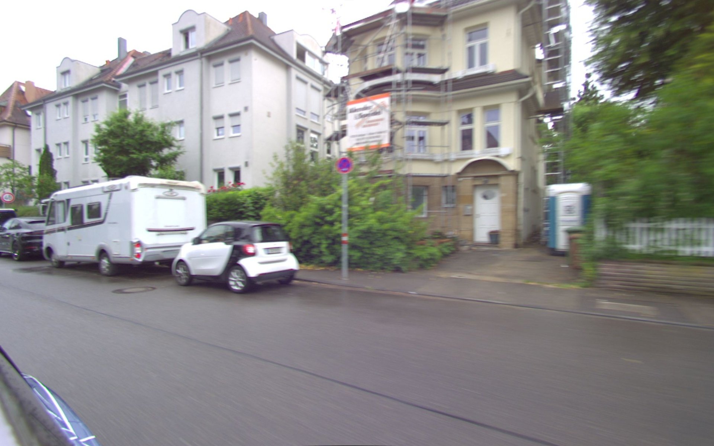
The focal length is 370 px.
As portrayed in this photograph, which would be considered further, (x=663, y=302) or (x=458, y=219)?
(x=458, y=219)

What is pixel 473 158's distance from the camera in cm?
1436

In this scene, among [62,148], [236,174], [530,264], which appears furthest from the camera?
[62,148]

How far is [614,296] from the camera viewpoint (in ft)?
22.9

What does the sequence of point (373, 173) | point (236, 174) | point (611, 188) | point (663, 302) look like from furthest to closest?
point (236, 174) > point (373, 173) > point (611, 188) > point (663, 302)

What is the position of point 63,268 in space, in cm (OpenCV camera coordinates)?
(-938, 149, 1206)

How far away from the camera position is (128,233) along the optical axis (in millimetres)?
9582

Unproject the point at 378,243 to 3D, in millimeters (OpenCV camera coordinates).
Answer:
(738, 570, 10117)

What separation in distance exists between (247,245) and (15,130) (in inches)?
1648

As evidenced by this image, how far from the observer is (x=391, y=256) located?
10.0 m

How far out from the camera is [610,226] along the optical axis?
7.66m

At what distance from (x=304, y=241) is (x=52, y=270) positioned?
324 inches

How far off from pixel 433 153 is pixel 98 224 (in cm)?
1199

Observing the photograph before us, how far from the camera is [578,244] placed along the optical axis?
387 inches

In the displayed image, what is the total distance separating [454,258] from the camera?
1222 centimetres

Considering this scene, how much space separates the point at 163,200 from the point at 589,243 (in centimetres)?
1075

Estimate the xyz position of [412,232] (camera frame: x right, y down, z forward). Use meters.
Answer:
(1.74, 0.29, 10.53)

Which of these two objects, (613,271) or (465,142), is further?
(465,142)

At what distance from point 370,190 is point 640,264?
750cm

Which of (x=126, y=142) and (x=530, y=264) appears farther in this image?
(x=126, y=142)

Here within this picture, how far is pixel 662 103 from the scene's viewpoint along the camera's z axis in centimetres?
666

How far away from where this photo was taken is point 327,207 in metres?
10.7

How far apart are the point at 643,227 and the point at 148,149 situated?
1905cm
